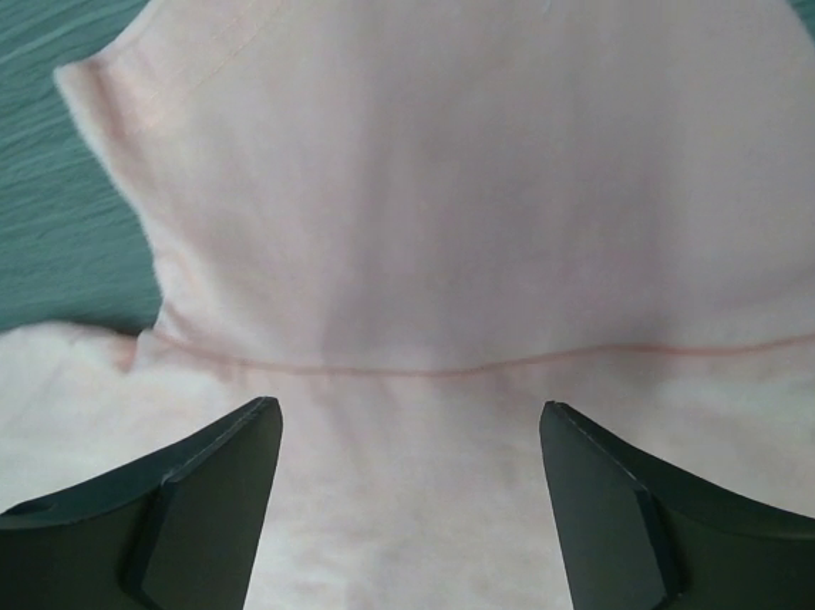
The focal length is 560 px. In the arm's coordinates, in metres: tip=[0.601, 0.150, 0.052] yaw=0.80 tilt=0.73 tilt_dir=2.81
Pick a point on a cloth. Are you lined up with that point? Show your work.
Cloth: at (433, 219)
Where the gripper would land if lowered vertically: (439, 380)
Offset right in the image ≈ -0.001 m
Offset up in the image ≈ 0.049 m
Image right, in the arm's axes = (cos(yaw), sin(yaw)) = (cos(0.80), sin(0.80)) = (0.697, 0.717)
Image up, in the arm's axes = (-sin(yaw), cos(yaw)) = (-0.717, 0.697)
Move = offset right × image right + offset up × image up = -0.001 × (0.697, 0.717) + 0.049 × (-0.717, 0.697) = (-0.036, 0.033) m
Goal = tip + move = (0.601, 0.150) + (-0.036, 0.033) = (0.565, 0.183) m
Distance to move = √((-0.036)² + 0.033²) = 0.049 m
Lined up (within 0.02 m)? 0.049 ≥ 0.02, so no
